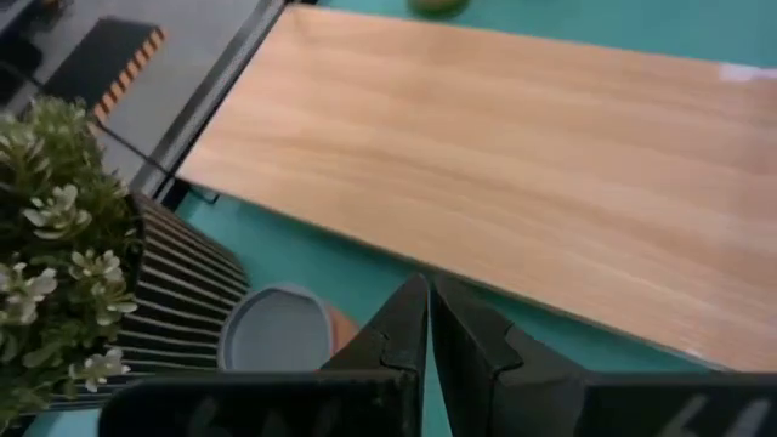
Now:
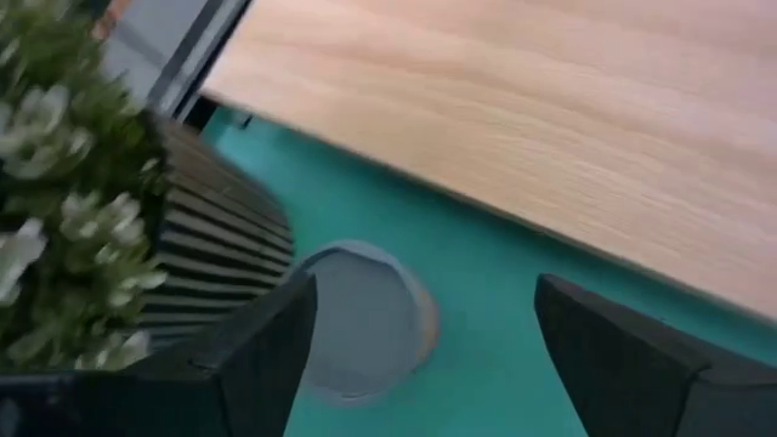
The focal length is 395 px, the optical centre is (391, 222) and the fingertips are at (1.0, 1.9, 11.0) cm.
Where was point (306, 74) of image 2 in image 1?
[257, 160]
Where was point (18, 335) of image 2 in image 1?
[32, 349]
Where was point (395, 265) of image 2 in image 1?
[314, 297]
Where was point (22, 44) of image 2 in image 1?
[52, 157]
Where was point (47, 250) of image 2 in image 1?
[57, 288]
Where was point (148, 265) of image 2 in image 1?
[127, 296]
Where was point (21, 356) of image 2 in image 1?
[32, 362]
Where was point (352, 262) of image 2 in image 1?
[285, 300]
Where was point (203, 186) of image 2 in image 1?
[170, 247]
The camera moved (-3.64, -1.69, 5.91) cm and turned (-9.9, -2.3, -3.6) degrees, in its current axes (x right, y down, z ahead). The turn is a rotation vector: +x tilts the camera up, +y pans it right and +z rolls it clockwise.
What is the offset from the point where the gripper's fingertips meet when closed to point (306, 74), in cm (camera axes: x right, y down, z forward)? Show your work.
Same point in image 1: (257, 160)
Lens distortion: small
Without the rotation = (257, 160) rotated by (9.9, 2.3, 3.6) degrees = (275, 80)
Shift in x = 275 − 306 = -31 px
Pixels from centre = 275 − 391 = -116 px
Depth = (focal length × move right − pixels from centre × move ahead) ÷ shift = (395 × (-3.64) − (-116) × 5.91) ÷ (-31) = (-1437.8 − (-685.56)) ÷ (-31) = -752.24 ÷ (-31) = 24.3 cm
Right of the camera = (x − centre x) × depth ÷ focal length = (306 − 391) × 24.3 ÷ 395 = -5.2 cm
Down from the camera = (y − centre y) × depth ÷ focal length = (74 − 222) × 24.3 ÷ 395 = -9.1 cm
Offset = (right, down, depth) − fingertips = (-5.2, -9.1, 24.3) − (1.0, 1.9, 11.0) = (-6.2, -11.0, 13.3) cm
Between the fingers? no
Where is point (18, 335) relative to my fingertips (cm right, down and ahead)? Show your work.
Same point in image 1: (32, 349)
Lens distortion: small
Without the rotation = (32, 349) rotated by (9.9, 2.3, 3.6) degrees = (67, 254)
Shift in y = 254 − 335 = -81 px
Pixels from centre = 254 − 222 = 32 px
Depth = (focal length × move down − pixels from centre × move ahead) ÷ shift = (395 × (-1.69) − 32 × 5.91) ÷ (-81) = (-667.55 − 189.12) ÷ (-81) = -856.67 ÷ (-81) = 10.6 cm
Right of the camera ≈ -10.2 cm
Down from the camera ≈ 3.1 cm
Offset = (right, down, depth) − fingertips = (-10.2, 3.1, 10.6) − (1.0, 1.9, 11.0) = (-11.2, 1.2, -0.4) cm
Between the fingers? no
